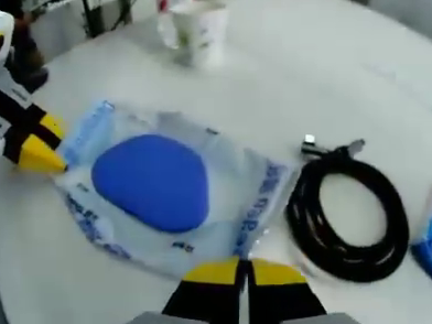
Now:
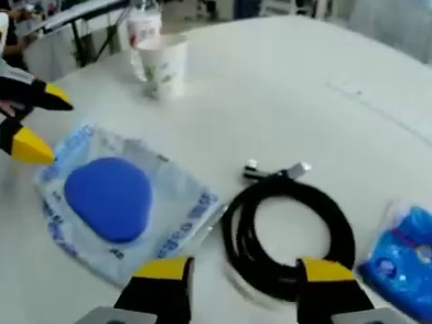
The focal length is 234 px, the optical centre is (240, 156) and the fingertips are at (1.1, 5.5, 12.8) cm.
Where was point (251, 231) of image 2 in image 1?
[318, 210]
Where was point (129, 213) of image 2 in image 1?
[184, 197]
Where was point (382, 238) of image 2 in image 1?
out of view
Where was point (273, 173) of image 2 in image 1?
[333, 150]
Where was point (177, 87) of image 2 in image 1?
[215, 55]
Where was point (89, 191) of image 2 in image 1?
[127, 177]
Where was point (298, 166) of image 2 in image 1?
[356, 144]
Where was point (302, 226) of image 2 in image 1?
[362, 206]
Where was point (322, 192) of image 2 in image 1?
[379, 171]
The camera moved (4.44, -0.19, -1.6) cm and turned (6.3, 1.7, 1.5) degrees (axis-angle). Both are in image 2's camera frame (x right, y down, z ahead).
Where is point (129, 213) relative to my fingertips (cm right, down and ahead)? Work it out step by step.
In image 1: (184, 197)
Lens distortion: too large to triangulate
Estimated depth: about 17.6 cm
Right of the camera: about -9.3 cm
Down from the camera: about 4.8 cm
From the fingertips = (right, down, depth) - fingertips = (-9.3, 4.8, 17.6) - (1.1, 5.5, 12.8) = (-10.4, -0.7, 4.8) cm
Between the fingers? no
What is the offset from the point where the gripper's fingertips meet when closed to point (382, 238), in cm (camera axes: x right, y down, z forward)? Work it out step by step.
In image 1: out of view, so can't triangulate
Estimated depth: about 15.5 cm
Right of the camera: about 11.4 cm
Down from the camera: about 6.7 cm
From the fingertips = (right, down, depth) - fingertips = (11.4, 6.7, 15.5) - (1.1, 5.5, 12.8) = (10.3, 1.2, 2.7) cm
Between the fingers? no
